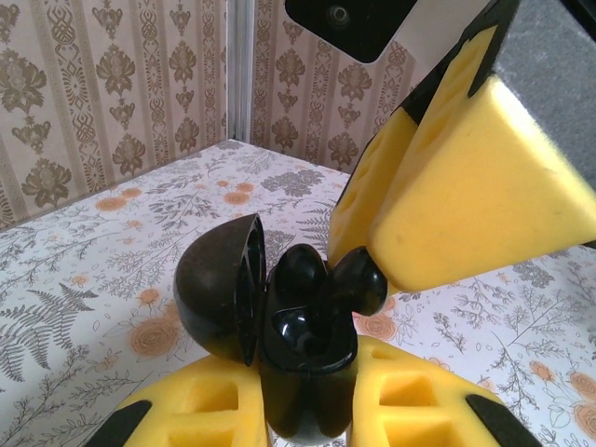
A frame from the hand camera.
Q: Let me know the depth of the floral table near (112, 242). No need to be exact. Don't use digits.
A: eighteen inches
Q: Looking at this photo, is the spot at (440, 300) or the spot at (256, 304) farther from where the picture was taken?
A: the spot at (440, 300)
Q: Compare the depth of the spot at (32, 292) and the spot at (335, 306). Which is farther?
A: the spot at (32, 292)
